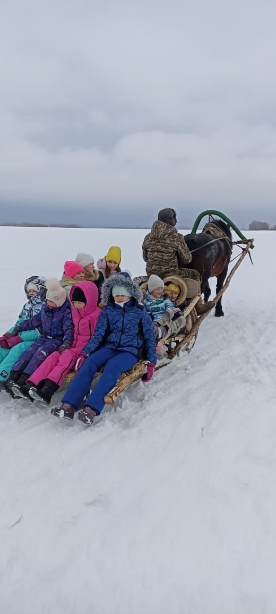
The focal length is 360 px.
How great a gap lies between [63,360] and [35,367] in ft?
0.95

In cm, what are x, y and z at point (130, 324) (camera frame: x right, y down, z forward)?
(-8, 17, 368)

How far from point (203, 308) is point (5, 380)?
114 inches

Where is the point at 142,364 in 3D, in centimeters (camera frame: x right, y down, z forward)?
(5, 58, 364)

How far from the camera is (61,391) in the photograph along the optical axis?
3908 millimetres

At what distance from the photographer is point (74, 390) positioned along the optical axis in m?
3.25

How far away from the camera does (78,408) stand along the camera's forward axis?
334 centimetres

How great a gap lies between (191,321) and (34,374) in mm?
2231

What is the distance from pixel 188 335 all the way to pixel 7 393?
87.8 inches

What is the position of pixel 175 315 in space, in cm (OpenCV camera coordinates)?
(47, 11, 451)

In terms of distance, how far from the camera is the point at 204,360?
488 cm

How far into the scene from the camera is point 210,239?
624cm

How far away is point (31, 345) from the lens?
389 cm

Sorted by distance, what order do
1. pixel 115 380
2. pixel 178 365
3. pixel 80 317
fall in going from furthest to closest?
1. pixel 178 365
2. pixel 80 317
3. pixel 115 380

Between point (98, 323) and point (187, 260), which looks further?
point (187, 260)

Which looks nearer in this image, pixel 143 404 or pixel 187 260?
pixel 143 404

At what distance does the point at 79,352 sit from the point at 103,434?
0.90 meters

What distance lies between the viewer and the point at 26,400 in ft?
11.7

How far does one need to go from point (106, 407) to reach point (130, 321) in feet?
2.88

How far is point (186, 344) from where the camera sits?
4805mm

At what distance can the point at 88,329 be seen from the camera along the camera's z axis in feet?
12.7

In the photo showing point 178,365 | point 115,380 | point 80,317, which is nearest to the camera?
point 115,380

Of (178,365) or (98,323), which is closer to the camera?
(98,323)
